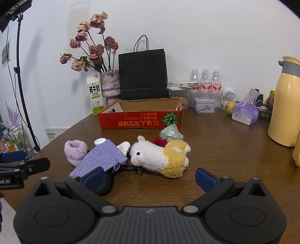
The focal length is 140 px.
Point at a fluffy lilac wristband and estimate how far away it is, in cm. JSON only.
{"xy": [76, 150], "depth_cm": 31.4}
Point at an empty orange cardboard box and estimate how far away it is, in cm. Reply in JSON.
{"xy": [139, 119], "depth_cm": 51.1}
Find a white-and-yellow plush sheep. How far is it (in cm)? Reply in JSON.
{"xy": [161, 156], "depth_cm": 26.3}
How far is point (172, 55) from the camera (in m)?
0.690
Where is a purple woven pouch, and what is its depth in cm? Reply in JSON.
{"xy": [102, 158], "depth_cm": 29.4}
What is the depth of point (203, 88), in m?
0.690
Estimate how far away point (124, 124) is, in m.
0.528
